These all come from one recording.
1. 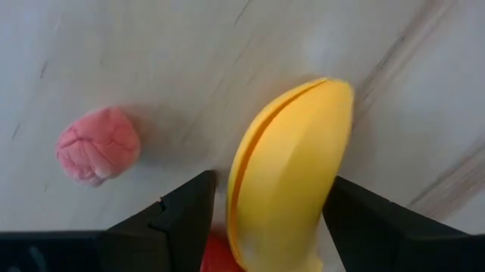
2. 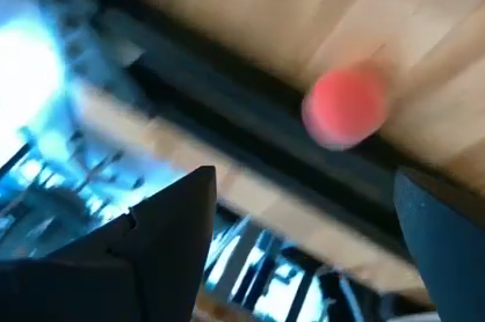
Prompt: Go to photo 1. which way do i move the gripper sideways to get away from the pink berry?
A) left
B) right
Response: B) right

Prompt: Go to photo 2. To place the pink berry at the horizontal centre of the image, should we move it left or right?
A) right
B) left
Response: B) left

